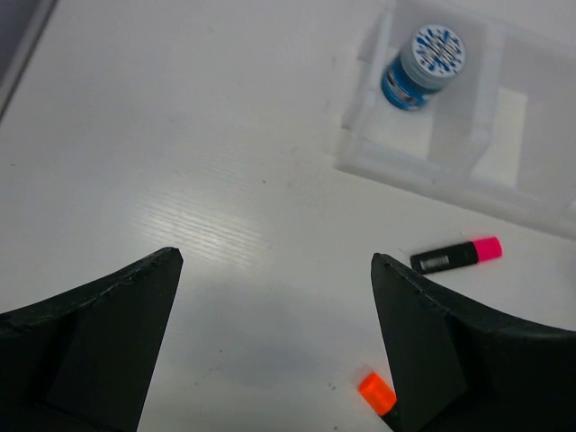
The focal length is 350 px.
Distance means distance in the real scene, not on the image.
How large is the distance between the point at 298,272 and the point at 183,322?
0.405 feet

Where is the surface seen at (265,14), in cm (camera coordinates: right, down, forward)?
(-2.7, -23.5, 40.4)

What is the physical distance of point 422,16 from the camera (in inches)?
14.21

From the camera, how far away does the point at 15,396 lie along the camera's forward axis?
0.064 meters

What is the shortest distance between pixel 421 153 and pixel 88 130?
361mm

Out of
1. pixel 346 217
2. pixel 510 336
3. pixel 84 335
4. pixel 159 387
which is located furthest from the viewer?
pixel 346 217

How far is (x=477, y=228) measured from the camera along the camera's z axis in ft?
1.341

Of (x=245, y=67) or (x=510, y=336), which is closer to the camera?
(x=510, y=336)

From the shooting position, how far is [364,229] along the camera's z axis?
0.385m

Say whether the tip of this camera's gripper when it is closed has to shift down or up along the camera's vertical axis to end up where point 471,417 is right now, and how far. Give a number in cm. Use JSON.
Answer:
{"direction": "down", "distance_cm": 2.4}

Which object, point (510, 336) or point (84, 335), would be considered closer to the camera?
point (510, 336)

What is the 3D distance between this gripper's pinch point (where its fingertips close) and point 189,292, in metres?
0.223

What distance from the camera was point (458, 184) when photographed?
36.9 centimetres

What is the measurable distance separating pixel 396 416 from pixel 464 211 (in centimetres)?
23.5

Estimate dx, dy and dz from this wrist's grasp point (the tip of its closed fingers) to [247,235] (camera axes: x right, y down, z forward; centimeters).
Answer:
(-3.6, 0.0, 21.3)

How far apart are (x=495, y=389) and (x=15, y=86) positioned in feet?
1.476

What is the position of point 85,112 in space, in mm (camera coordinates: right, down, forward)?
(-205, -109, 354)

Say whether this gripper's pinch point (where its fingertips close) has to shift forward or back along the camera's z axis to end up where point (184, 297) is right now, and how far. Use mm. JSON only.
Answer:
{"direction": "forward", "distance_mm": 194}

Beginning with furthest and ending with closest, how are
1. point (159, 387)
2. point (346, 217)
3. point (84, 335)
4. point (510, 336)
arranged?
point (346, 217), point (159, 387), point (84, 335), point (510, 336)

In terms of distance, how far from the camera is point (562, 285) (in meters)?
0.416

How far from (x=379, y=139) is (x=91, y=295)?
366mm

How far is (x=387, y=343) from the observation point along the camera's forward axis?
0.125m

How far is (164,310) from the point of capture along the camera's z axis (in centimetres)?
13.5

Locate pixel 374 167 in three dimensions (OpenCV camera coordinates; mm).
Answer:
(90, -53, 366)

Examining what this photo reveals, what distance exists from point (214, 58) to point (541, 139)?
39.0cm

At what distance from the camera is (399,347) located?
4.41 inches

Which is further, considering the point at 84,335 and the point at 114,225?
the point at 114,225
